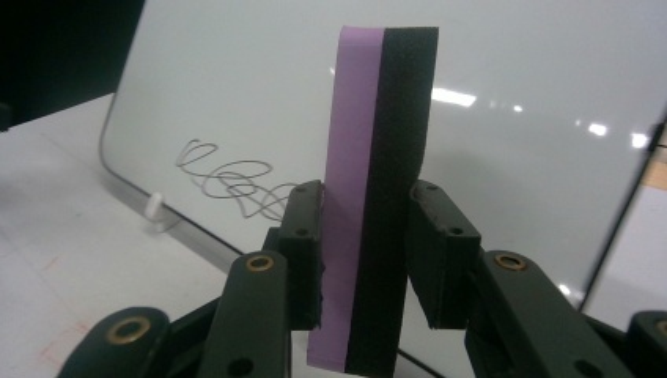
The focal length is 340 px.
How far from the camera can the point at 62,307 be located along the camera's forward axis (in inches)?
9.45

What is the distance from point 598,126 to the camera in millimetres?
156

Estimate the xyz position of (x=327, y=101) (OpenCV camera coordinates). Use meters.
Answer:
(-0.003, -0.056, 0.221)

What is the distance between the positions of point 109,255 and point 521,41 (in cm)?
32.4

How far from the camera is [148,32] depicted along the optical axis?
0.32 meters

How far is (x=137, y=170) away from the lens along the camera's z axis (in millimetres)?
304

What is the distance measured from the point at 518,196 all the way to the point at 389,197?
0.11 m

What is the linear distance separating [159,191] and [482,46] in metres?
0.26

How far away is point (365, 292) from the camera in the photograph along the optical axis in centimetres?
9.3

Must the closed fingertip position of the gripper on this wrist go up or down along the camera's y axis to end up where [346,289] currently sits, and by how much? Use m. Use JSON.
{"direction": "down", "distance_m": 0.021}

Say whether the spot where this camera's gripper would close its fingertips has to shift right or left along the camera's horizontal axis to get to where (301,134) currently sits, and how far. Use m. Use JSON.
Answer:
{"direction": "left", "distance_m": 0.030}

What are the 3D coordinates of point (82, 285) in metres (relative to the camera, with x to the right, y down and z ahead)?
(-0.187, 0.073, 0.254)

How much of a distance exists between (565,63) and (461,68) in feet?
0.16

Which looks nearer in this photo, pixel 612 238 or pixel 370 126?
pixel 370 126

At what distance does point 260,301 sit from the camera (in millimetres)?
56

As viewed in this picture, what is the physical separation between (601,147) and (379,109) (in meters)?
0.13

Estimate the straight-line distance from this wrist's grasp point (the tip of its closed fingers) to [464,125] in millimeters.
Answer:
101

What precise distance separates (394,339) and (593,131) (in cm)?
13.7

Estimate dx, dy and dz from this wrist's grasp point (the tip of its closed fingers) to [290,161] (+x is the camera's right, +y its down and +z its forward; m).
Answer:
(-0.037, -0.025, 0.118)

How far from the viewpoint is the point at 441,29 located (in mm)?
192

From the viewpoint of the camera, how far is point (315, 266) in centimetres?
7.0

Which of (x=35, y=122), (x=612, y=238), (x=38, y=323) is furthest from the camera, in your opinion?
(x=35, y=122)

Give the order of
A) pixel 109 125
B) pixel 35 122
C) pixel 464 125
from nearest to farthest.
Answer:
pixel 464 125 < pixel 109 125 < pixel 35 122

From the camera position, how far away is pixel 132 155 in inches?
12.18

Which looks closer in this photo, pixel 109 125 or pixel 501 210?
pixel 501 210

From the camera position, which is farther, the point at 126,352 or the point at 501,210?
the point at 501,210

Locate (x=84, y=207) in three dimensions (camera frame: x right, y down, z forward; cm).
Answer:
(-23.6, 1.8, 32.2)
